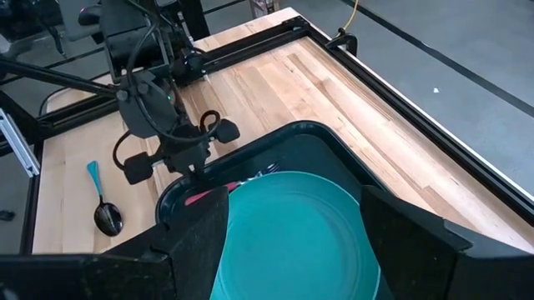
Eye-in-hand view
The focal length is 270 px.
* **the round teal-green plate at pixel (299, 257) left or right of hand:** right
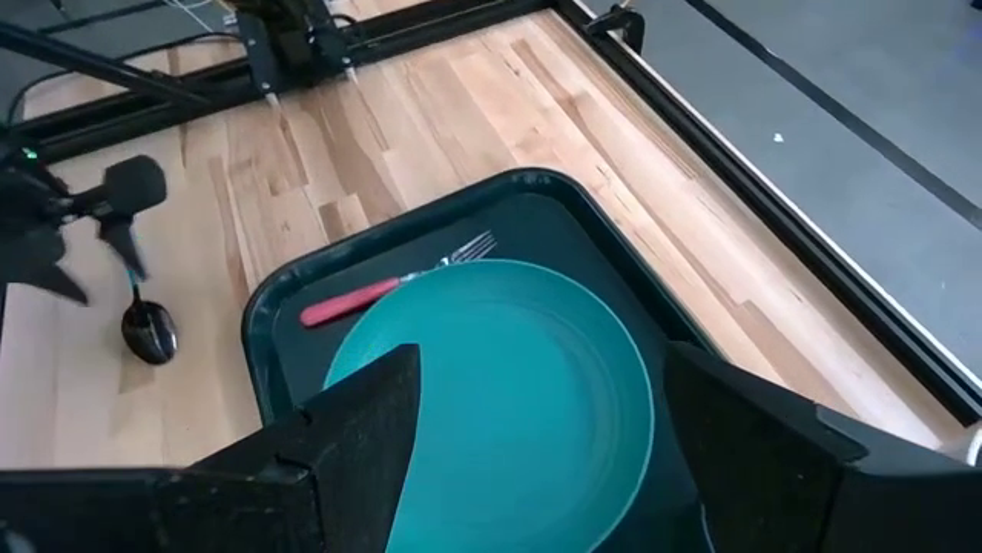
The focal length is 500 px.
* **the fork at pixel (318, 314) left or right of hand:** left
